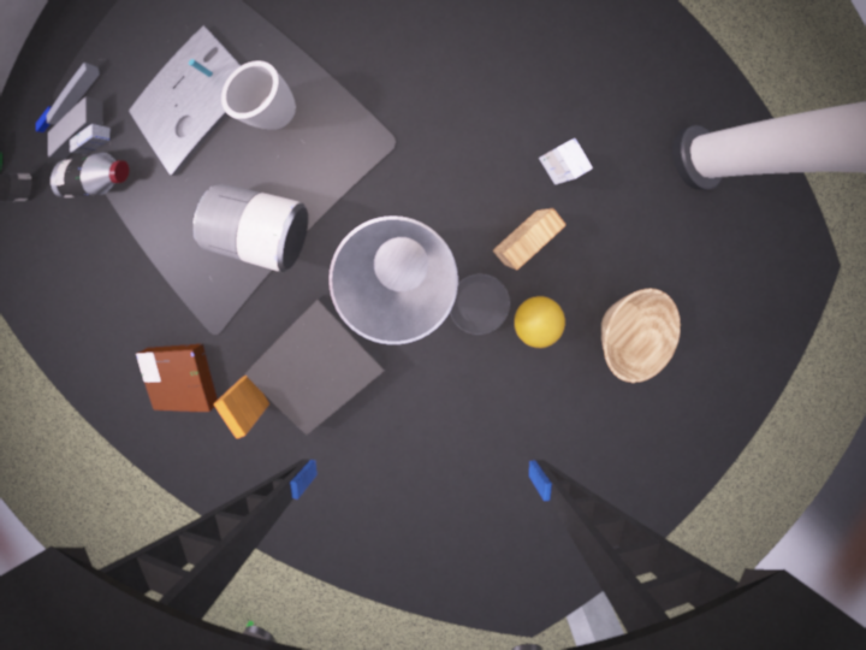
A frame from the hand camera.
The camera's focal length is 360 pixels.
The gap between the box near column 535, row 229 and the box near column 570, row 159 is 0.040 m.
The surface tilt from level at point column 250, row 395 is 90 deg.
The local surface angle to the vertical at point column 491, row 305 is 89 deg.
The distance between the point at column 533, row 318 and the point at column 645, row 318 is 0.177 m.
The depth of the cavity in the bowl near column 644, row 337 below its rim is 0.051 m.
